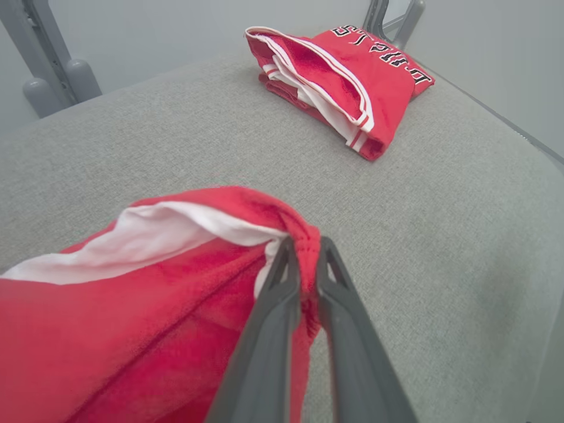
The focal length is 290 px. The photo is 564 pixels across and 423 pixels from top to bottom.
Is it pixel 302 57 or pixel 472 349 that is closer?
pixel 472 349

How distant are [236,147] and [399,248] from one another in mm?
172

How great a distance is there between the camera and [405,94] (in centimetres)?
31.8

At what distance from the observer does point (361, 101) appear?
292mm

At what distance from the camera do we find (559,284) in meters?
0.268

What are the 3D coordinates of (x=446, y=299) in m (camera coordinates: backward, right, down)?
(-0.229, 0.136, 0.073)

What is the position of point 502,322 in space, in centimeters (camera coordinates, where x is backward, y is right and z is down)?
(-23.2, 19.1, 9.8)

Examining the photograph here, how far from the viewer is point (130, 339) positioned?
14.5 cm

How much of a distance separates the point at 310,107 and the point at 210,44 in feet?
1.566

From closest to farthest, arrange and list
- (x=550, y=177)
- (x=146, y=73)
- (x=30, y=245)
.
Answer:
(x=30, y=245) < (x=550, y=177) < (x=146, y=73)

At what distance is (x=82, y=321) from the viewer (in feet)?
0.497

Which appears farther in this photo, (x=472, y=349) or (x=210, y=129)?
(x=210, y=129)

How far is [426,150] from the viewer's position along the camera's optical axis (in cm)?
31.5

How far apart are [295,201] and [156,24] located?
51.8 centimetres

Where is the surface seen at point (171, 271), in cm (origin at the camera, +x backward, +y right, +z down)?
(-15.4, -5.6, 3.0)

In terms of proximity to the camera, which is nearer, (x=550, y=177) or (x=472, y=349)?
(x=472, y=349)

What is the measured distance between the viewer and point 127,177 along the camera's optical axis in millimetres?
244

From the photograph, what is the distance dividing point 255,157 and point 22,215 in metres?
0.176

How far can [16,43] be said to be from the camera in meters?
0.416

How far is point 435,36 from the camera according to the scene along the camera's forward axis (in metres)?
0.796

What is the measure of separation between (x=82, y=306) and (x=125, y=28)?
544 millimetres

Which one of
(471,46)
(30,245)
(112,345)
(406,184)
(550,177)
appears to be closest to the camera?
(112,345)

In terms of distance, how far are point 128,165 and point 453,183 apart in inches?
12.39
